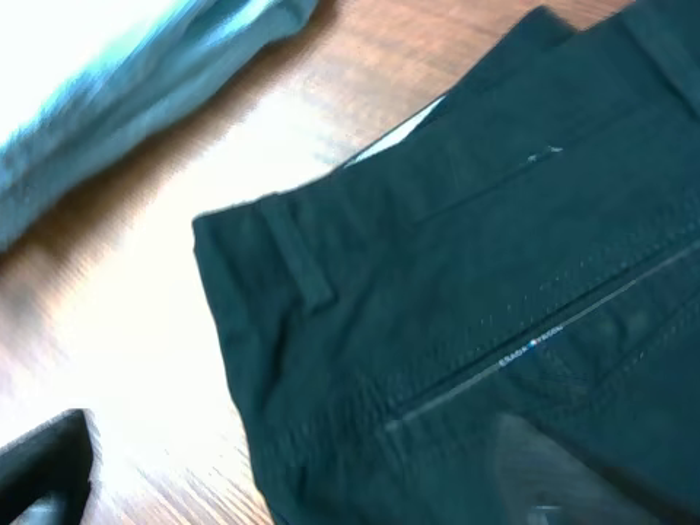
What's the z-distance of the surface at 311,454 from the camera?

17 cm.

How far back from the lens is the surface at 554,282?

18 cm.

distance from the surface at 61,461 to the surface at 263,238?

13 cm.

